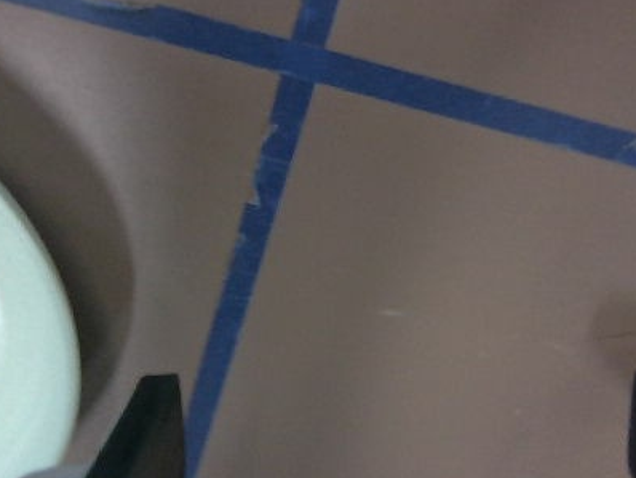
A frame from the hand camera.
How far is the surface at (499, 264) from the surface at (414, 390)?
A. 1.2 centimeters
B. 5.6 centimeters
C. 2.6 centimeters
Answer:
B.
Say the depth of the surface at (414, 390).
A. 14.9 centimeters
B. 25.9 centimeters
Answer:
B.
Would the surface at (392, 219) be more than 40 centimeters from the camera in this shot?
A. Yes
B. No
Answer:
B.
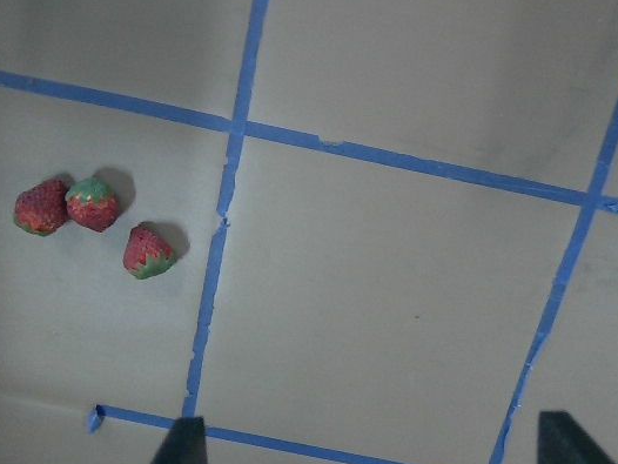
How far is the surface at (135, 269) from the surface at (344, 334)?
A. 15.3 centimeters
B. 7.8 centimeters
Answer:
A.
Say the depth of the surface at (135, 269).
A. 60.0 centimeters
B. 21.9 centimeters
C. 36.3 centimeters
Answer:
C.
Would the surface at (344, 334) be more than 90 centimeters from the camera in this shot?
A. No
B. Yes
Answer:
A.
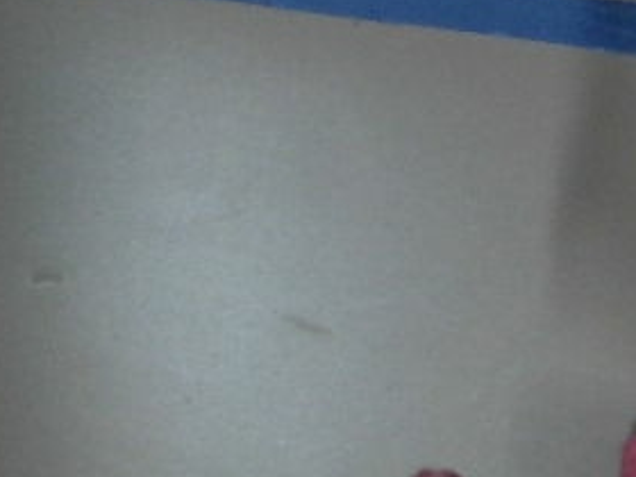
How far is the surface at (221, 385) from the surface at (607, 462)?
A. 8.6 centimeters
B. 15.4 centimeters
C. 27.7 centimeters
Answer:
A.
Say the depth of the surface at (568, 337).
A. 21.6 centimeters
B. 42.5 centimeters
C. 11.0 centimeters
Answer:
A.
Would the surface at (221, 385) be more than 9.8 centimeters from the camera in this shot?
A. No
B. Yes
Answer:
B.
